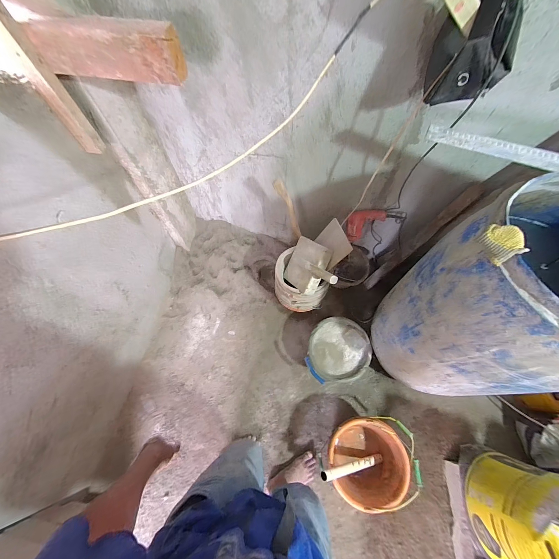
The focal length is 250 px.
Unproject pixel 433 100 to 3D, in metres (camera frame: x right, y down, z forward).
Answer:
(0.370, -0.430, 0.605)

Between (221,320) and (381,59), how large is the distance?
1235mm

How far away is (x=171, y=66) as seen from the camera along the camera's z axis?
0.55m

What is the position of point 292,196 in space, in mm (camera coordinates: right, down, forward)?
(63, -400, 1215)

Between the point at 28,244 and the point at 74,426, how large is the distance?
0.69 metres

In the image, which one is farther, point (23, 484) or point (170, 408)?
point (170, 408)

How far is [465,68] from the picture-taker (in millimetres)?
536

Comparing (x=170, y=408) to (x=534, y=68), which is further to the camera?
(x=170, y=408)

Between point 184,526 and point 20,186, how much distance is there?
0.83 metres

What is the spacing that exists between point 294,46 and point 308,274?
0.72 m

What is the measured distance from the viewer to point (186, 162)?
1.14m

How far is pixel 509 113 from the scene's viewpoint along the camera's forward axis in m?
0.72

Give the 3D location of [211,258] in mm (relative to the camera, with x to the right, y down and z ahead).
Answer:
(-392, -118, 1445)

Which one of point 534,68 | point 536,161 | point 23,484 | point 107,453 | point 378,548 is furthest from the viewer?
point 107,453

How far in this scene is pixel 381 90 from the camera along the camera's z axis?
0.74 meters

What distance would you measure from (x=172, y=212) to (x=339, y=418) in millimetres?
1298

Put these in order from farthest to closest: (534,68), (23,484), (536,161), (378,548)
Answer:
(378,548) > (23,484) > (534,68) > (536,161)

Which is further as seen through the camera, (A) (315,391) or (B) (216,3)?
(A) (315,391)

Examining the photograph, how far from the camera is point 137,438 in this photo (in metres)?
1.17

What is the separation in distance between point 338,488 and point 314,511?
11.36 inches

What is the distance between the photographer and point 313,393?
1.24 m

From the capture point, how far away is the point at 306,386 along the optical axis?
1261 millimetres

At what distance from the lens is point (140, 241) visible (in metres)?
1.12
